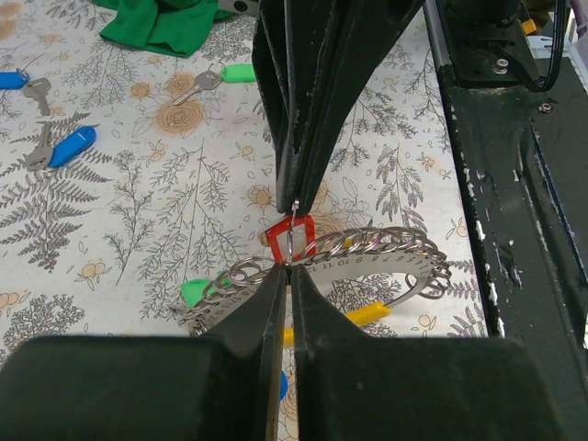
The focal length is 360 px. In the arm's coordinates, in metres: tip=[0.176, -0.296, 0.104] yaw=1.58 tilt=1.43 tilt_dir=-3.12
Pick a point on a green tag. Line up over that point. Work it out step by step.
Green tag: at (235, 73)
Spot straight below the gripper: (296, 328)
Gap right in the image ≈ -0.058 m
Gap up in the image ≈ 0.236 m
Image right, in the arm's axes = (cos(yaw), sin(yaw)) = (cos(1.58), sin(1.58)) = (-0.009, 1.000)
Image up, in the arm's axes = (-sin(yaw), cos(yaw)) = (-1.000, -0.009)
Move = gap right × image right + gap up × image up = -0.058 × (-0.009, 1.000) + 0.236 × (-1.000, -0.009) = (-0.235, -0.060) m
New position = tip + move = (0.176, -0.296) + (-0.235, -0.060) = (-0.059, -0.356) m
Distance to move = √((-0.235)² + (-0.060)²) = 0.243 m
Already lined up (within 0.02 m)? 0.243 ≥ 0.02, so no
